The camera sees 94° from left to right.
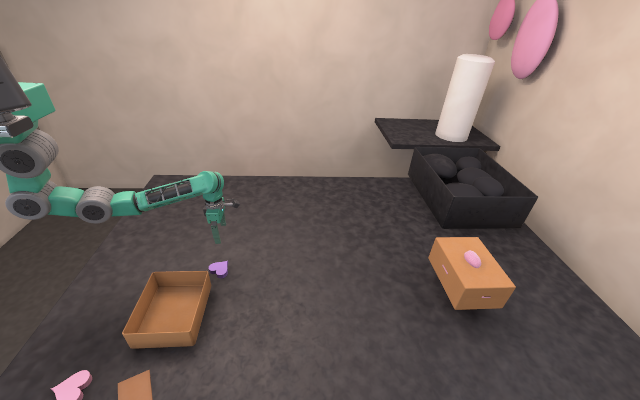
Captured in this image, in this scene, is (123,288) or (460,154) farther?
(460,154)

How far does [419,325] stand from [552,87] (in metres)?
1.82

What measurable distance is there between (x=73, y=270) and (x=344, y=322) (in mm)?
2163

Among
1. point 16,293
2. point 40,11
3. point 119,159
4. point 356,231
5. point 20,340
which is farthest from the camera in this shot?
point 119,159

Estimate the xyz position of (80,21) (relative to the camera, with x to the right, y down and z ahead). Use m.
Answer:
(-1.815, -1.353, 2.251)

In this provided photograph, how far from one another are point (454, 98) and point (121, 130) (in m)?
2.91

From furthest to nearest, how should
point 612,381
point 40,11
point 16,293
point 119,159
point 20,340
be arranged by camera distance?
point 119,159
point 40,11
point 16,293
point 20,340
point 612,381

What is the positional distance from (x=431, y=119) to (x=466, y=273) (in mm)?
2137

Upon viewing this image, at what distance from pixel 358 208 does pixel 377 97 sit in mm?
1419

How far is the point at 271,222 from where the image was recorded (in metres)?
1.64

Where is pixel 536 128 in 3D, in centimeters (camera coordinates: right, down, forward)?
(149.6, -49.4, 205.2)

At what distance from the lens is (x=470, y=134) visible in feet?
8.49

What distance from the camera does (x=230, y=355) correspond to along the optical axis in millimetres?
1029

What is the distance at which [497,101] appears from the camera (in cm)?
244.3

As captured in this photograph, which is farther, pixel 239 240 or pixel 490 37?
pixel 490 37

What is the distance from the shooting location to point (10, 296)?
77.80 inches

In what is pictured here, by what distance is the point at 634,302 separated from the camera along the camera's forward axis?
57.60 inches

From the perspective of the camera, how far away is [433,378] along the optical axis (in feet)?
3.29

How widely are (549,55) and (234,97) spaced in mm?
2378

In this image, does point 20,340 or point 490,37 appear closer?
point 20,340

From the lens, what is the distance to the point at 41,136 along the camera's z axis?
88.7cm

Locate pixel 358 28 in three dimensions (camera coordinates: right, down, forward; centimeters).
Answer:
(31.4, -139.7, 241.9)

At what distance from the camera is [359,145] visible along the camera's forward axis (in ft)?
9.89
